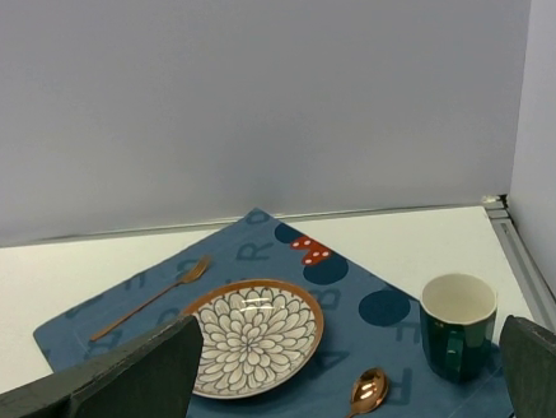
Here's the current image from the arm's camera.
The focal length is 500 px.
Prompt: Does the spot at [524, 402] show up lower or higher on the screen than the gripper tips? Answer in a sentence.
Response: In the photo, the spot at [524, 402] appears lower than the gripper tips.

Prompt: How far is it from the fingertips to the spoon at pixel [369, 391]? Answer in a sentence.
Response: The distance separating the spoon at pixel [369, 391] from the fingertips is 440 millimeters.

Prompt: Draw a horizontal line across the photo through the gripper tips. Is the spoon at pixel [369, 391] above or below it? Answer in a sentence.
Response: The spoon at pixel [369, 391] appears below the gripper tips in the photo.

